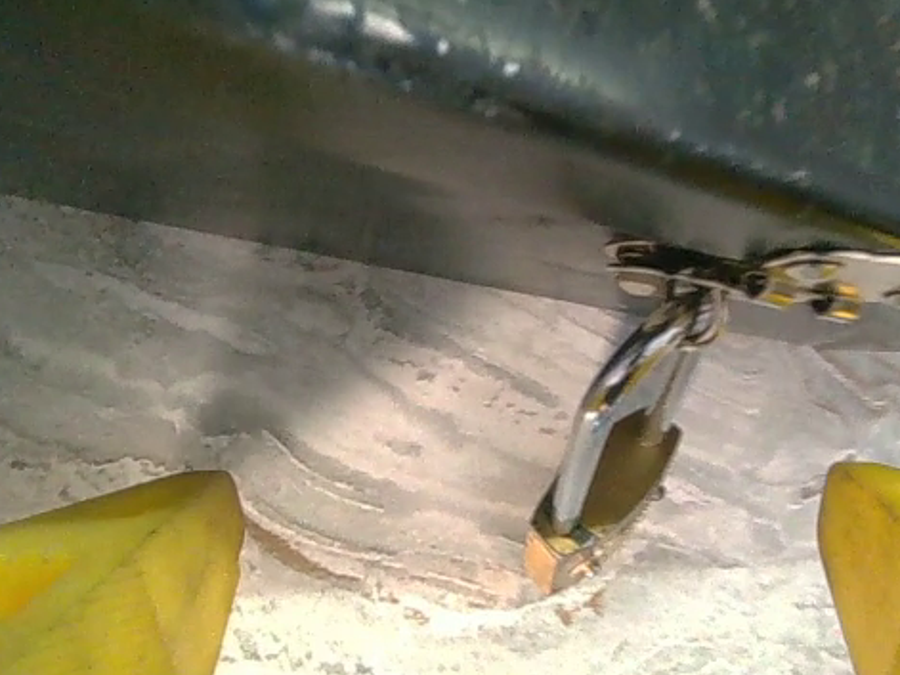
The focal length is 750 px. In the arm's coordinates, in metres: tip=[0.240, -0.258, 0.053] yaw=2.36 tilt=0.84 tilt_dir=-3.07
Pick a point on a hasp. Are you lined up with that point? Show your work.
Hasp: pixel (793, 280)
Going straight down, the gripper lands at: (389, 468)
Gap right in the picture ≈ 0.004 m
Gap up in the picture ≈ 0.026 m
Picture right, in the arm's axes = (cos(yaw), sin(yaw)) = (cos(2.36), sin(2.36)) = (-0.710, 0.704)
Picture up, in the arm's axes = (-sin(yaw), cos(yaw)) = (-0.704, -0.710)
Move = gap right × picture right + gap up × picture up = 0.004 × (-0.710, 0.704) + 0.026 × (-0.704, -0.710) = (-0.021, -0.016) m
Target = tip + move = (0.240, -0.258) + (-0.021, -0.016) = (0.219, -0.274) m
Length of the move = √((-0.021)² + (-0.016)²) = 0.026 m
Lined up (within 0.02 m)? 0.026 ≥ 0.02, so no
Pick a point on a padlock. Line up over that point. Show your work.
Padlock: pixel (606, 490)
Going straight down, the gripper lands at: (389, 468)
Gap right in the picture ≈ 0.025 m
Gap up in the picture ≈ -0.002 m
Picture right, in the arm's axes = (cos(yaw), sin(yaw)) = (cos(2.36), sin(2.36)) = (-0.710, 0.704)
Picture up, in the arm's axes = (-sin(yaw), cos(yaw)) = (-0.704, -0.710)
Move = gap right × picture right + gap up × picture up = 0.025 × (-0.710, 0.704) + (-0.002) × (-0.704, -0.710) = (-0.016, 0.019) m
Target = tip + move = (0.240, -0.258) + (-0.016, 0.019) = (0.224, -0.239) m
Length of the move = √((-0.016)² + 0.019²) = 0.025 m
Lined up before moving (within 0.02 m)? 0.025 ≥ 0.02, so no
